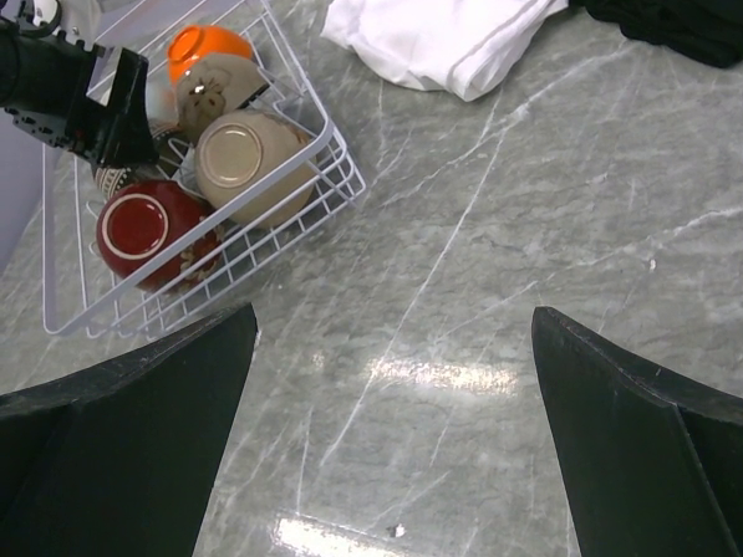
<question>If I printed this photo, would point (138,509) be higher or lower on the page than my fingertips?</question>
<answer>lower</answer>
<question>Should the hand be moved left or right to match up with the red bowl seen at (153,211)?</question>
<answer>left</answer>
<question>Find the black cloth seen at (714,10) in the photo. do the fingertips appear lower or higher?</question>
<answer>lower</answer>
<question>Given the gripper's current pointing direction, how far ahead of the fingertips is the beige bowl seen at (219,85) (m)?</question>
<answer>0.346 m</answer>
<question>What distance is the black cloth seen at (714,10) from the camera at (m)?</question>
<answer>0.380 m</answer>
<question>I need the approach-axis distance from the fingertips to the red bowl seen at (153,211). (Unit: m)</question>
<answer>0.227 m</answer>
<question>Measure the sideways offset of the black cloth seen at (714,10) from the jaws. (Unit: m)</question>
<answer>right by 0.244 m</answer>
